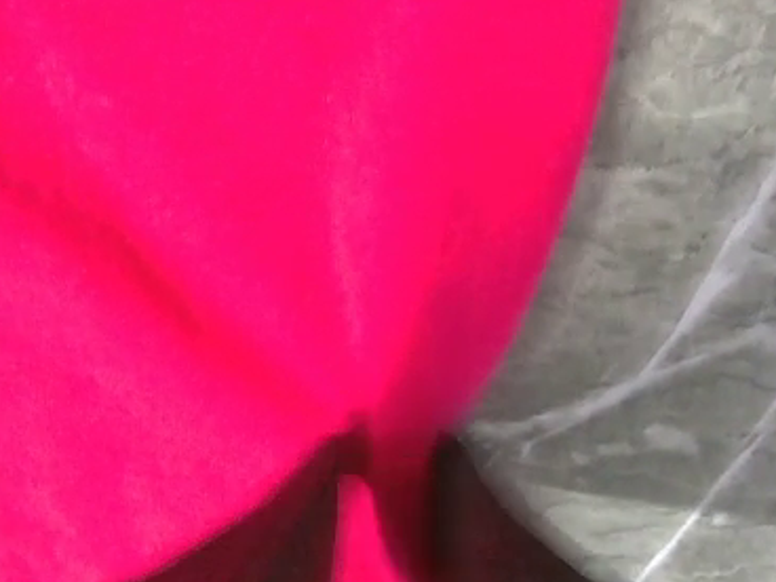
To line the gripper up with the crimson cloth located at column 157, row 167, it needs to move 0.038 meters to the left.
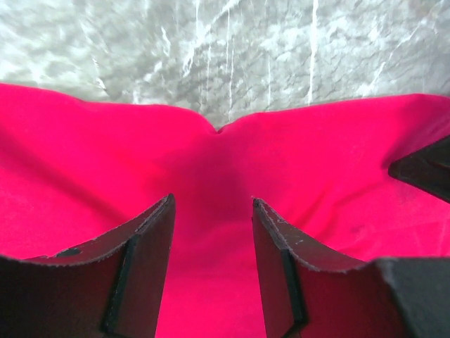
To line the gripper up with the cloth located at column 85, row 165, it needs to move 0.085 meters to the left.
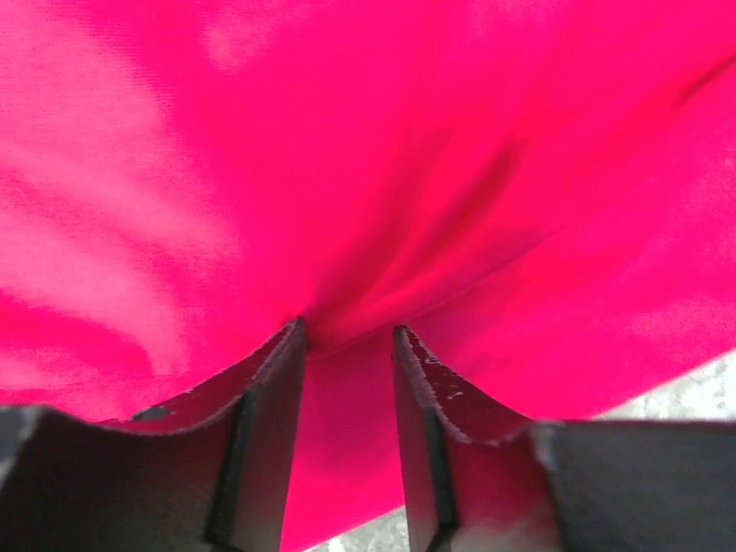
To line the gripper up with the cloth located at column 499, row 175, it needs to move 0.049 meters to the right.
